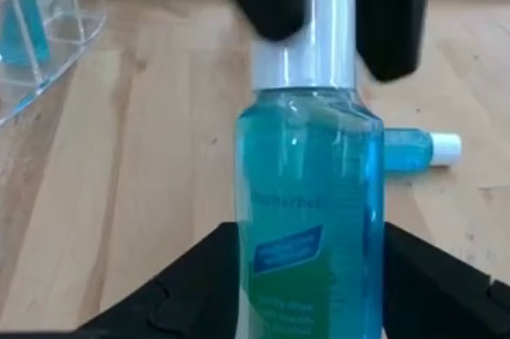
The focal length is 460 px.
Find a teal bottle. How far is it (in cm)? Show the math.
Position in the image: (310, 136)
Edge pixels: (236, 200), (382, 200)
Span in pixels = 382 - 236 = 146 px
True span ≈ 3.0 cm
Depth = focal length * true span / span in pixels = 460 * 3.0 / 146 = 9.5 cm
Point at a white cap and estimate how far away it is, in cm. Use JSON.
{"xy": [304, 61], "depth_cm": 9.1}
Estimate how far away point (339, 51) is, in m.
0.093
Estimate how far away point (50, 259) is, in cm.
24.7
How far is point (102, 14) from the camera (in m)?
0.447
